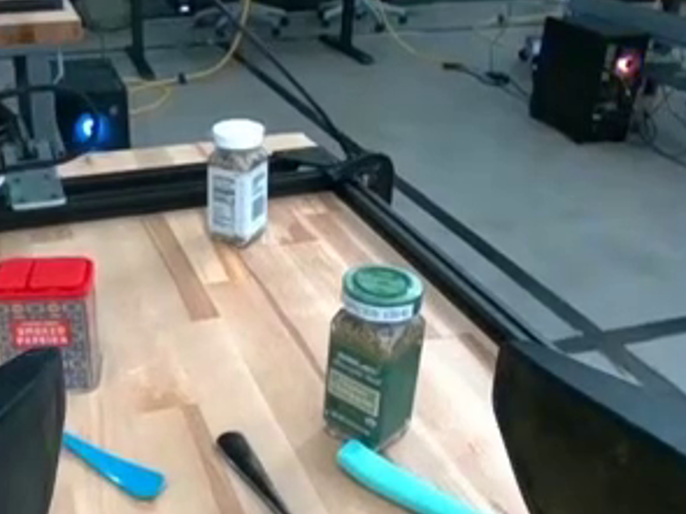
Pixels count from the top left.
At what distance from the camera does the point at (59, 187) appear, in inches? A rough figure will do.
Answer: 28 inches
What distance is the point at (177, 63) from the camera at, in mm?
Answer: 4384 millimetres
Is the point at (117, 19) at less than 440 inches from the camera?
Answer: Yes
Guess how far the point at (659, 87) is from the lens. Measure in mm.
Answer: 3639 millimetres
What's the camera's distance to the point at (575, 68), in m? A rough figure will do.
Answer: 3.61 metres
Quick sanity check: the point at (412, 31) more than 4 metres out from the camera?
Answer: Yes
